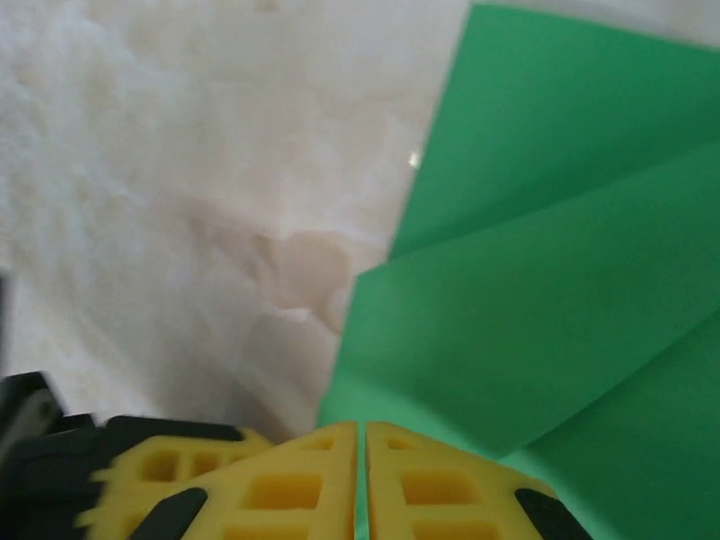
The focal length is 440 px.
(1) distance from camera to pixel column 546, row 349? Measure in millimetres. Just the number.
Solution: 88
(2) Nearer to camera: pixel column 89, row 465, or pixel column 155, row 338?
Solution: pixel column 89, row 465
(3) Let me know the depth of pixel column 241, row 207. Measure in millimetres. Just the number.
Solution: 143
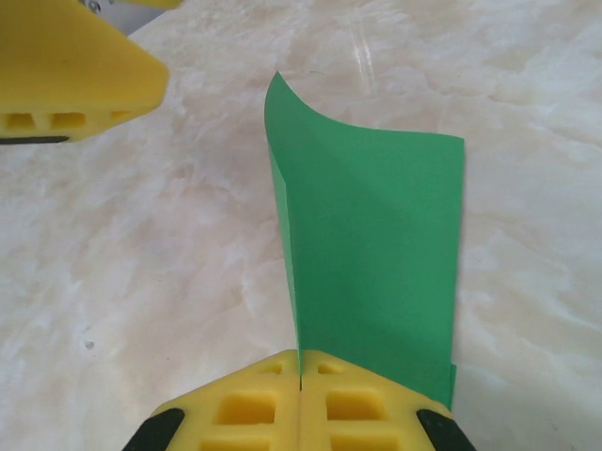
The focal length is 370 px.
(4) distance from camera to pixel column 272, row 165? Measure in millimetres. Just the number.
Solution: 198
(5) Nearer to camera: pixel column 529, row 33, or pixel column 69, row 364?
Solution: pixel column 69, row 364
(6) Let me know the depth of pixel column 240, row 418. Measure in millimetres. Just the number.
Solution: 72
